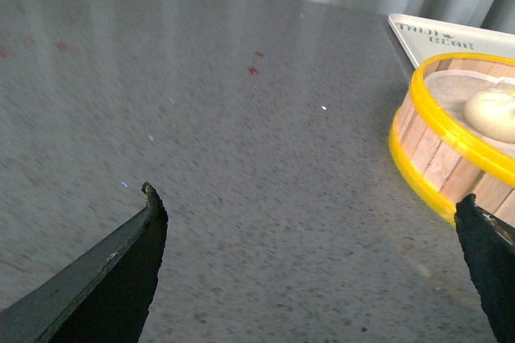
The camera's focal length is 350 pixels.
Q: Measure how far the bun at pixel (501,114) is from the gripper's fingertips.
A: 27cm
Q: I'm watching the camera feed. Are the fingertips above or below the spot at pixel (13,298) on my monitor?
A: above
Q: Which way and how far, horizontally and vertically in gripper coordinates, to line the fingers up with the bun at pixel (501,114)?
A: 18cm to the right, 6cm down
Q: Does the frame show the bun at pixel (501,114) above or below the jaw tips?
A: above
